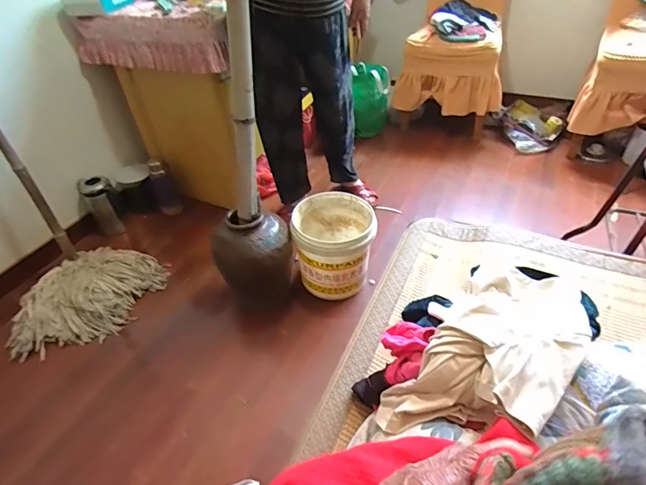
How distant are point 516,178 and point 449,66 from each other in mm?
599

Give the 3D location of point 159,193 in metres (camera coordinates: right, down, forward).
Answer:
(-0.647, -0.195, 1.618)

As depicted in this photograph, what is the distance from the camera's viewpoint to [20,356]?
1.205 metres

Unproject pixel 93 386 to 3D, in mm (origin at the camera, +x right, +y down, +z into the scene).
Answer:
(-625, 391, 1119)

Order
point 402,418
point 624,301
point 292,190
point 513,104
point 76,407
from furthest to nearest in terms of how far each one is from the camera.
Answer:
1. point 513,104
2. point 292,190
3. point 76,407
4. point 624,301
5. point 402,418

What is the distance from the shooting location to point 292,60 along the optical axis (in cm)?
121.2

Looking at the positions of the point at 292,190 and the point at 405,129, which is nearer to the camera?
the point at 292,190

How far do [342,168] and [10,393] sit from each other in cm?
127.1

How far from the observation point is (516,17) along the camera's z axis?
203.2cm

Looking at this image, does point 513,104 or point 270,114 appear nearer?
point 270,114

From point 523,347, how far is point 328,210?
2.916 ft

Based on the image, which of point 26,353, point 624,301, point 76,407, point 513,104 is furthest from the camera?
point 513,104

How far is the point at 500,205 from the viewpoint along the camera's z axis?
5.279 ft

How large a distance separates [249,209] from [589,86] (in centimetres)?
156.1

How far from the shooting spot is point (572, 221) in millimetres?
1535

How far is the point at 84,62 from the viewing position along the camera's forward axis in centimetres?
133.5

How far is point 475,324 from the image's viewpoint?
0.537 meters

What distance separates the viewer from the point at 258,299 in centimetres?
131.3

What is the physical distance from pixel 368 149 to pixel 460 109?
47.4 centimetres

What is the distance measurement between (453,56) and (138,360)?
1742 millimetres

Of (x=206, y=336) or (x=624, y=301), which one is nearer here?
(x=624, y=301)

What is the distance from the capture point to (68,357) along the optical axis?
1.196m

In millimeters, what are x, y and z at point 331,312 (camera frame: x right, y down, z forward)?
(30, 225, 1294)
